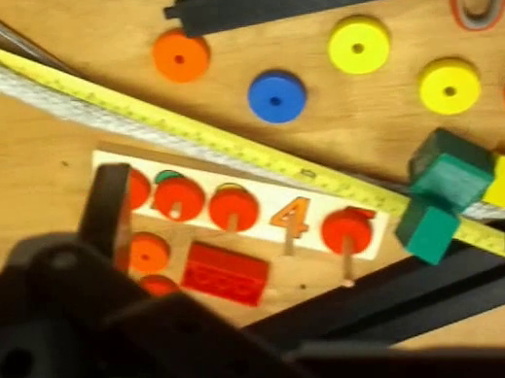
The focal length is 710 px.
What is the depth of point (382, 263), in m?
0.551
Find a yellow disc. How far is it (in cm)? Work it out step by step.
Position in the image: (362, 37)
Edge pixels: (328, 45), (390, 45)
Span in the image = 390 − 328 = 62 px
Real span ≈ 3.7 cm
Depth = focal length × real span ÷ span in the image = 710 × 3.7 ÷ 62 = 42.4 cm
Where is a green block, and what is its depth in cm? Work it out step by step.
Position in the image: (452, 163)
Edge pixels: (414, 155), (487, 189)
Span in the image = √((487 − 414)² + (189 − 155)²) = 81 px
Real span ≈ 5.0 cm
Depth = focal length × real span ÷ span in the image = 710 × 5.0 ÷ 81 = 43.8 cm
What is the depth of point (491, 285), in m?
0.528
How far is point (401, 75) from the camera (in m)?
0.457
